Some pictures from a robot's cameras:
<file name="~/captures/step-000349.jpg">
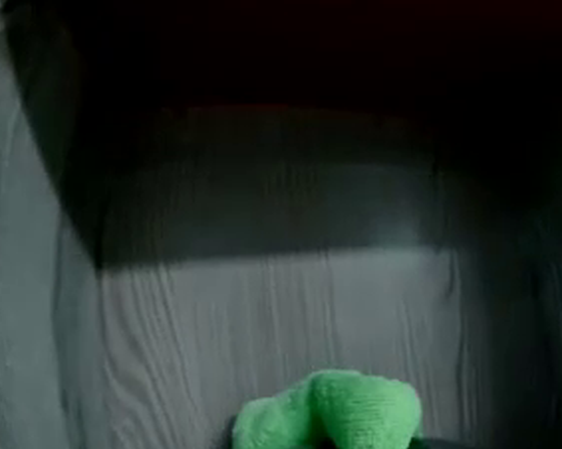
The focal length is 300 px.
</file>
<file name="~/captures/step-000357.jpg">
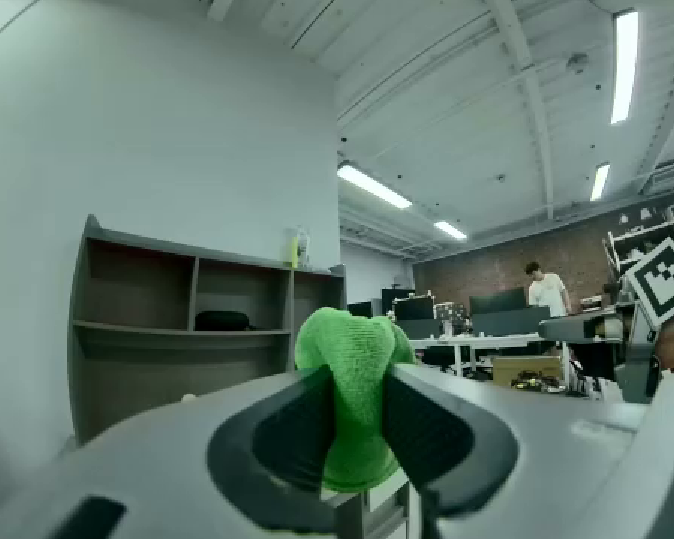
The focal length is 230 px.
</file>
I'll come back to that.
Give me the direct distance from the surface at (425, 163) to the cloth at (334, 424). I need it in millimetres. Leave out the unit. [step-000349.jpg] 151
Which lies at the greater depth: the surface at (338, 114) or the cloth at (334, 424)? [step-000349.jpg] surface at (338, 114)
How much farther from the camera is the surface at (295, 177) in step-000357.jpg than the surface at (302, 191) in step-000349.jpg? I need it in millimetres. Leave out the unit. 887
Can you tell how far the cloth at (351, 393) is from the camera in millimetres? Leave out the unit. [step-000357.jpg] 98
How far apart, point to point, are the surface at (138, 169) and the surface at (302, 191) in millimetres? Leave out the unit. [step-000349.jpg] 83
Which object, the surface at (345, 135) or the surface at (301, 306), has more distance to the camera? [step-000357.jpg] surface at (345, 135)
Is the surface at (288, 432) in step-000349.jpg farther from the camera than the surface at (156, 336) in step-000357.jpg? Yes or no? no
